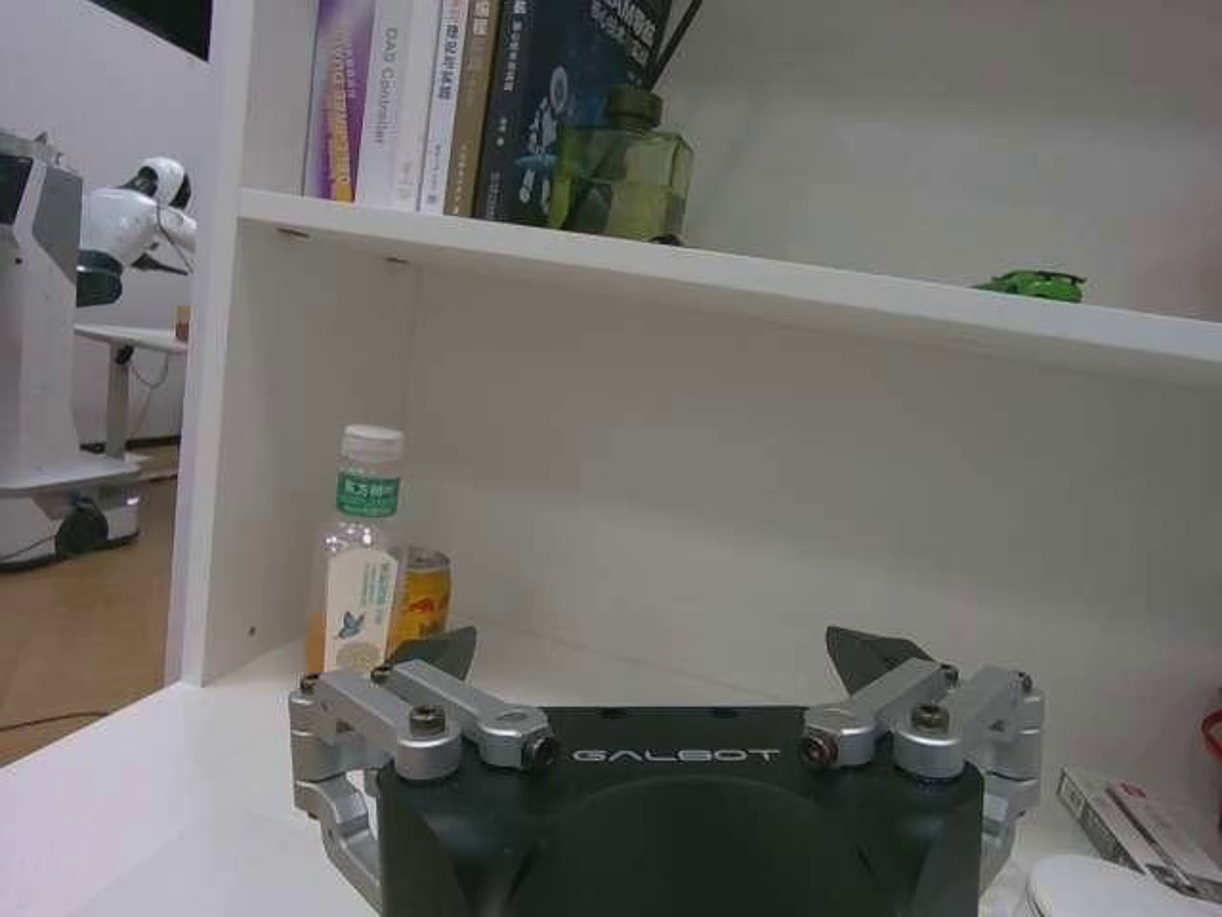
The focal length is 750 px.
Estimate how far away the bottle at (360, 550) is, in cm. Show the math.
Actual size ~ 5.3 cm
Edges: (317, 546), (399, 554)
Size in pixels = sqrt((399 - 317)**2 + (554 - 546)**2) = 82 px
Depth = focal length * actual size / size in pixels = 750 * 5.3 / 82 = 48.5 cm
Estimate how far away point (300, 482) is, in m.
0.598
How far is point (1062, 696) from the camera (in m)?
0.612
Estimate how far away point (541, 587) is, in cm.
71.5
